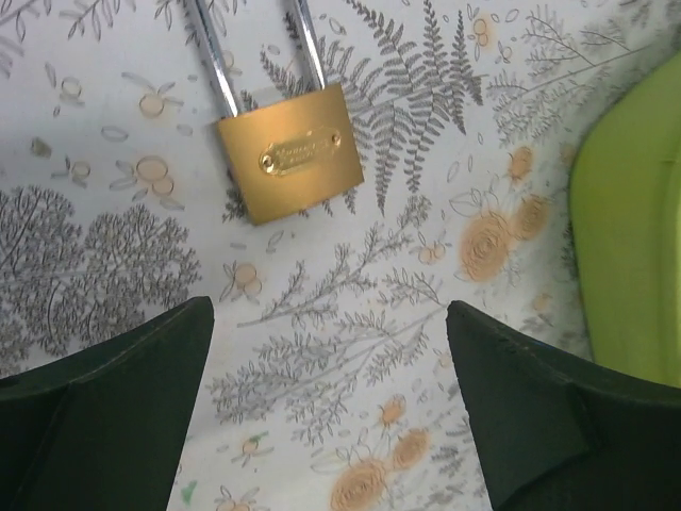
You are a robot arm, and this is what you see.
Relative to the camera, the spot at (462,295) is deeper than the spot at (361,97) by six centimetres.
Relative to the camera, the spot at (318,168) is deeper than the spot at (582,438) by eleven centimetres.
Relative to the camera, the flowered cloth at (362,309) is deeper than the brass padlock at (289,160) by five centimetres.
